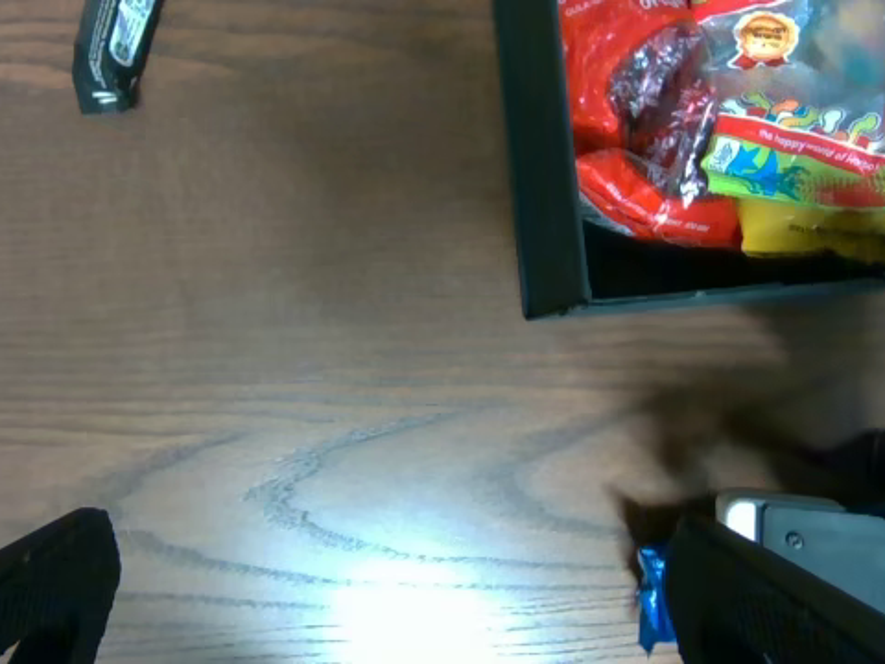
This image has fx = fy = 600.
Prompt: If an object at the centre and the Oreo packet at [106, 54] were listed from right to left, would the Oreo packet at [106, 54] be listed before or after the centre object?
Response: after

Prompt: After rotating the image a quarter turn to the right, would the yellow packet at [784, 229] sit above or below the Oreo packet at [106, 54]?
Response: below

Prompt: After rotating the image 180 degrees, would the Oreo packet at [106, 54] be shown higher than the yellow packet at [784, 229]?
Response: no

